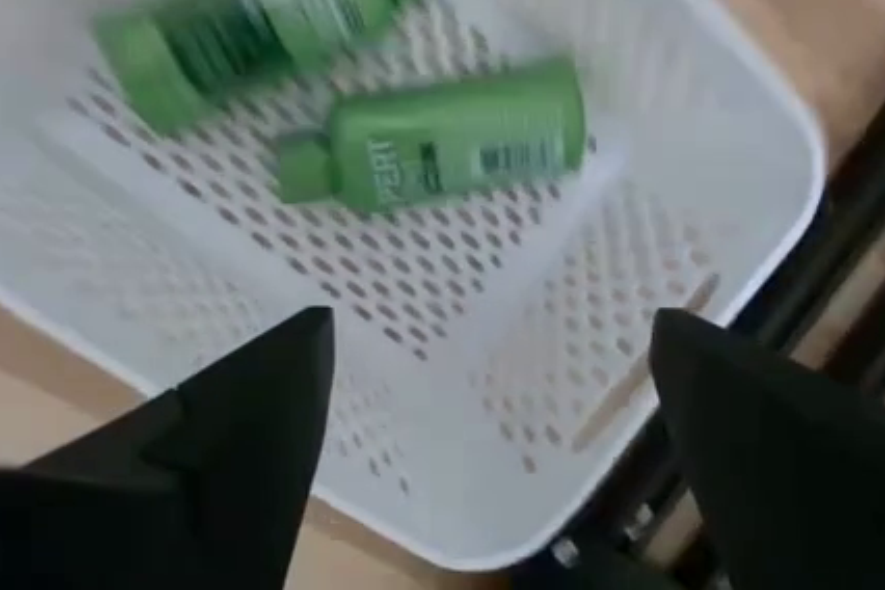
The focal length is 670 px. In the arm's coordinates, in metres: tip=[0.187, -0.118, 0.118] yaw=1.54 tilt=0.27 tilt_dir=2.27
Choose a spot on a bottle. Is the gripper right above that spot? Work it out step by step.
Bottle: at (422, 144)
Where the gripper would land: (395, 219)
Offset right in the picture ≈ 0.007 m
Offset up in the picture ≈ 0.023 m
Picture right, in the arm's axes = (cos(yaw), sin(yaw)) = (cos(1.54), sin(1.54)) = (0.031, 1.000)
Picture up, in the arm's axes = (-sin(yaw), cos(yaw)) = (-1.000, 0.031)
Move = offset right × picture right + offset up × picture up = 0.007 × (0.031, 1.000) + 0.023 × (-1.000, 0.031) = (-0.023, 0.008) m
Goal = tip + move = (0.187, -0.118) + (-0.023, 0.008) = (0.164, -0.110) m
Length of the move = √((-0.023)² + 0.008²) = 0.024 m
Lined up (within 0.02 m)? 0.024 ≥ 0.02, so no
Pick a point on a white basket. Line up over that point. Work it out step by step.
White basket: at (119, 229)
Where the gripper would land: (395, 219)
Offset right in the picture ≈ -0.082 m
Offset up in the picture ≈ -0.001 m
Picture right, in the arm's axes = (cos(yaw), sin(yaw)) = (cos(1.54), sin(1.54)) = (0.031, 1.000)
Picture up, in the arm's axes = (-sin(yaw), cos(yaw)) = (-1.000, 0.031)
Move = offset right × picture right + offset up × picture up = -0.082 × (0.031, 1.000) + (-0.001) × (-1.000, 0.031) = (-0.002, -0.082) m
Goal = tip + move = (0.187, -0.118) + (-0.002, -0.082) = (0.185, -0.200) m
Length of the move = √((-0.002)² + (-0.082)²) = 0.082 m
Lined up already (within 0.02 m)? 0.082 ≥ 0.02, so no
